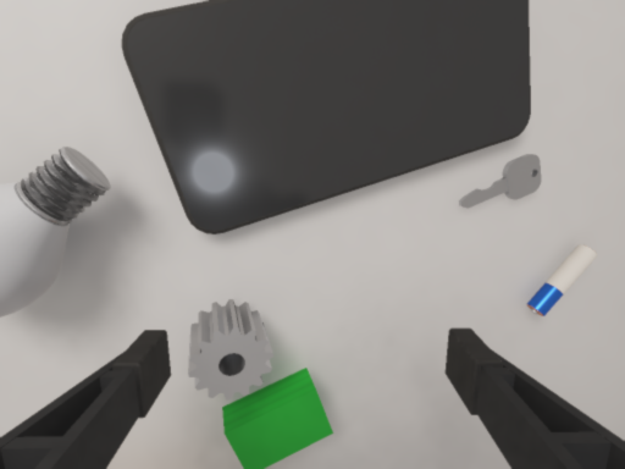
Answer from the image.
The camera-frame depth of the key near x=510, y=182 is 174 mm.
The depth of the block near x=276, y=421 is 159 mm.
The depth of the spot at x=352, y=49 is 130 mm.
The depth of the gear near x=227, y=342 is 133 mm.
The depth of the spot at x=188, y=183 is 127 mm.
